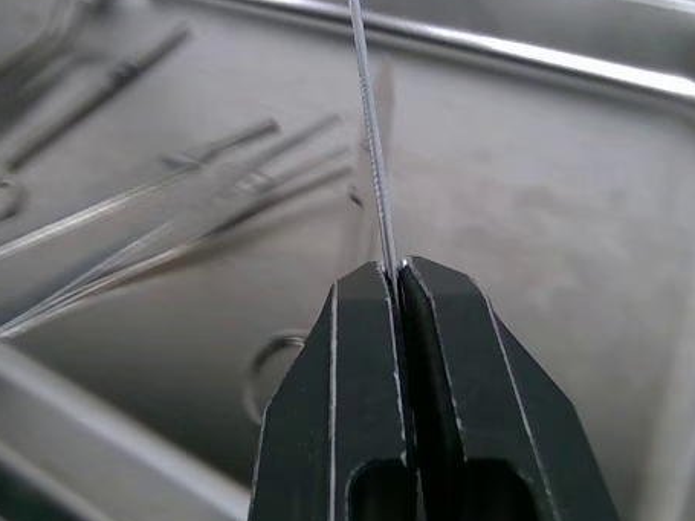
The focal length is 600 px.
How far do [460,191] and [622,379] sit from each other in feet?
0.231

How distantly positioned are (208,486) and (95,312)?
0.065 meters

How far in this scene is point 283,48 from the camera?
0.232m

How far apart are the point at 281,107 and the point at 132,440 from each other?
0.125 metres

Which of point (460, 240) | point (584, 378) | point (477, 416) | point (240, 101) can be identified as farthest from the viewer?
point (240, 101)

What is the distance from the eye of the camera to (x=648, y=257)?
0.163m

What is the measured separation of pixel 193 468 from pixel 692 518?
0.106 meters

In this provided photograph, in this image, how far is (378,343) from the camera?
0.069 m

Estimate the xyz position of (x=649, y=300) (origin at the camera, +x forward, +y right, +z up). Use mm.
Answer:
(155, 77, -10)

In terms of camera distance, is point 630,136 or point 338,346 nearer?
point 338,346

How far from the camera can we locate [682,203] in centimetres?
17.3

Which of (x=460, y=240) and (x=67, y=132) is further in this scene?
(x=67, y=132)

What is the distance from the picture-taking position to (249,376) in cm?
15.3

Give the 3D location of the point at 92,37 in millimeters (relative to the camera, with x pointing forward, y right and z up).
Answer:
(249, -108, 95)

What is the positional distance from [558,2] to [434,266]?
6.09 inches

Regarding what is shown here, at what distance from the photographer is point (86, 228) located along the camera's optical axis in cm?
19.1

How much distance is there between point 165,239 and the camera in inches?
7.29

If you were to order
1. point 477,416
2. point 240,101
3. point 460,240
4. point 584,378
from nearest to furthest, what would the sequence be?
point 477,416, point 584,378, point 460,240, point 240,101

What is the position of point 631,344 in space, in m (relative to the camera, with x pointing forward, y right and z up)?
(0.148, 0.069, -0.020)

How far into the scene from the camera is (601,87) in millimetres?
194

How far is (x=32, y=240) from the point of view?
19.1cm

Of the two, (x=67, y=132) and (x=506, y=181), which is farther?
(x=67, y=132)

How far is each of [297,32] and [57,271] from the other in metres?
0.127
